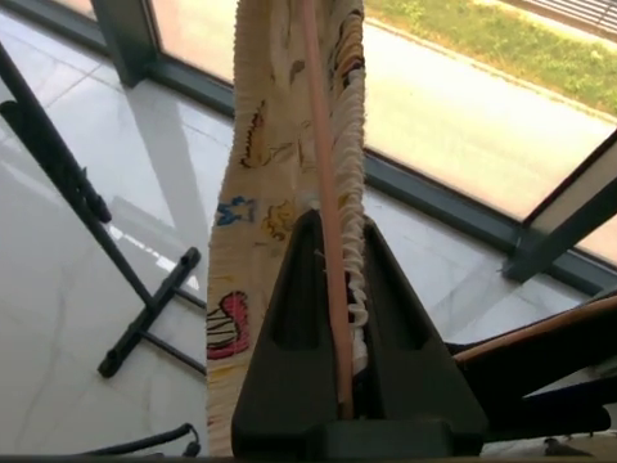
[request] Which of these two is further from the camera: the spot at pixel (532, 296), the spot at pixel (223, 104)?
[reply] The spot at pixel (223, 104)
[request] Which of these two is further from the camera: the spot at pixel (531, 287), the spot at pixel (93, 355)?
[reply] The spot at pixel (531, 287)
[request] Which of these two is further from the camera: the spot at pixel (46, 434), the spot at pixel (496, 326)?
[reply] The spot at pixel (496, 326)
[request] Give me the depth of the spot at pixel (26, 340). In centimeters, please. No need to be exact.
[reply] 89 cm
